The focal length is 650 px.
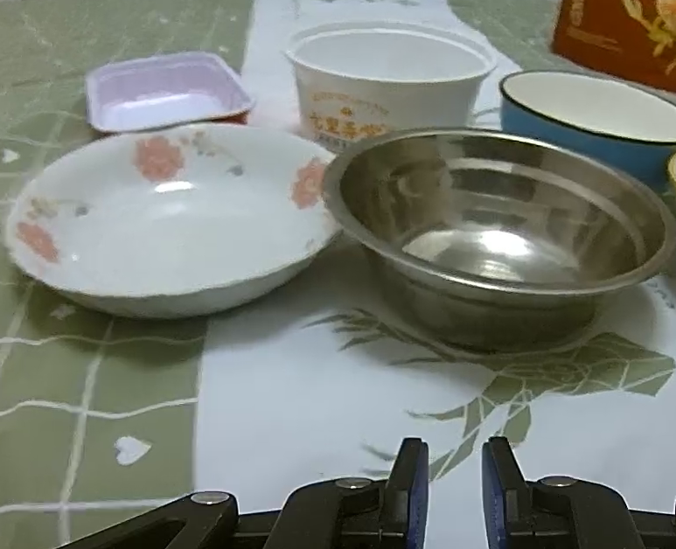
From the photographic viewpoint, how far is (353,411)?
0.24 meters

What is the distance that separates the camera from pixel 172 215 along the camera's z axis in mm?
377

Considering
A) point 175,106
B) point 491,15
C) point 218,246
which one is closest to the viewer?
point 218,246

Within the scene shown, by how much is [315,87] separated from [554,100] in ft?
0.57

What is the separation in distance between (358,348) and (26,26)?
837mm

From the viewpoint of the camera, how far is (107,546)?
0.08 metres

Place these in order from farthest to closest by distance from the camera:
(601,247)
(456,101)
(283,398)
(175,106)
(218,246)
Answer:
(175,106) → (456,101) → (218,246) → (601,247) → (283,398)

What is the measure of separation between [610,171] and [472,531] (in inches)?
8.38

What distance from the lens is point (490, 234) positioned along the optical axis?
0.35m

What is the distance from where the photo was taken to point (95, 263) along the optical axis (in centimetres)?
33.3

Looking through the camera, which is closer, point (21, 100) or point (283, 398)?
point (283, 398)

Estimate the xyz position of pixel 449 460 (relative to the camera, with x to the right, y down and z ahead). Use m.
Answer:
(0.039, 0.066, 0.225)

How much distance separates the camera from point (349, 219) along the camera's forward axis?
0.885ft

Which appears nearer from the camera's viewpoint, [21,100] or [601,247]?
[601,247]

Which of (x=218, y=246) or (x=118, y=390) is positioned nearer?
(x=118, y=390)

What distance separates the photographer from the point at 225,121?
1.392 ft

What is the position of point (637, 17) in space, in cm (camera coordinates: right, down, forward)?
(34.3, -31.0, 67.3)

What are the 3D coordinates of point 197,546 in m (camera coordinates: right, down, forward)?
(-0.020, 0.035, 0.080)

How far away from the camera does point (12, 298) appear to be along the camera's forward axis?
30.1cm

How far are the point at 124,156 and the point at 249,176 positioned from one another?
81 mm

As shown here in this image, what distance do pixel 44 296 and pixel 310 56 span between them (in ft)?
0.88

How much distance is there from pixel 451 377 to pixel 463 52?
0.29 meters

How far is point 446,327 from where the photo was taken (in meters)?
0.28
